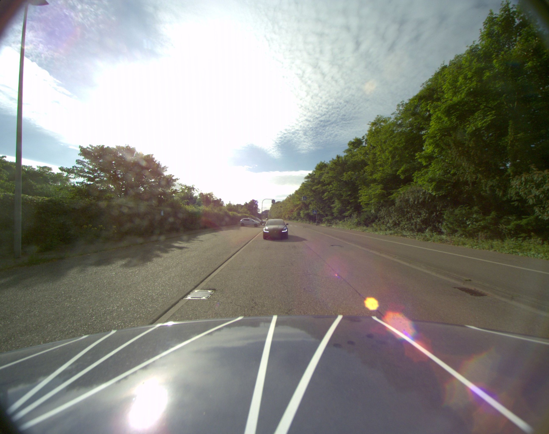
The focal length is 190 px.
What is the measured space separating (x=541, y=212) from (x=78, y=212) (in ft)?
65.9

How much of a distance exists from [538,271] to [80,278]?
13936 millimetres

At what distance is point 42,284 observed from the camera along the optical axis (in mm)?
4694

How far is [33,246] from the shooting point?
25.2 ft

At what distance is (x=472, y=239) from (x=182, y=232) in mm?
20001

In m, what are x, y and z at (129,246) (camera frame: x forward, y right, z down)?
(9.78, -7.40, 1.41)

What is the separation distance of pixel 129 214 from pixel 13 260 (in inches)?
210

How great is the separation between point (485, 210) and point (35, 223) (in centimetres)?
2077

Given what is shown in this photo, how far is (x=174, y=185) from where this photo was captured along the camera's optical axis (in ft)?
89.3

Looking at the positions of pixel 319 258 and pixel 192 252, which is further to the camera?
pixel 192 252

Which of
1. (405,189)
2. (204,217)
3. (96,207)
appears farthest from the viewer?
(204,217)

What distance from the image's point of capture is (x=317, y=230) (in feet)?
95.7

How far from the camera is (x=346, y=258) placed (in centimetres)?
905

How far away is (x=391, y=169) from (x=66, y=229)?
2458 centimetres

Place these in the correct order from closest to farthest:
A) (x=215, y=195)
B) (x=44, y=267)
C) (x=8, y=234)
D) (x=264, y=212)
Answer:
(x=44, y=267), (x=8, y=234), (x=215, y=195), (x=264, y=212)

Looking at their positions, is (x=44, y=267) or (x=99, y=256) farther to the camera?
(x=99, y=256)

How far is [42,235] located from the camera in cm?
729

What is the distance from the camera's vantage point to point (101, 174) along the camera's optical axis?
21.0 m

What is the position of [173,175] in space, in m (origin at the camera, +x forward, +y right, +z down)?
(24.19, -12.74, -5.42)

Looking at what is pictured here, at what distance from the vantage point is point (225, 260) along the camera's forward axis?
25.6 ft

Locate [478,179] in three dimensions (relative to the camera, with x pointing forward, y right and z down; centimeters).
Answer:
(882, 927, -181)

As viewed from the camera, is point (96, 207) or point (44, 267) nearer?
point (44, 267)

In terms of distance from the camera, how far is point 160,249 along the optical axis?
9700 millimetres
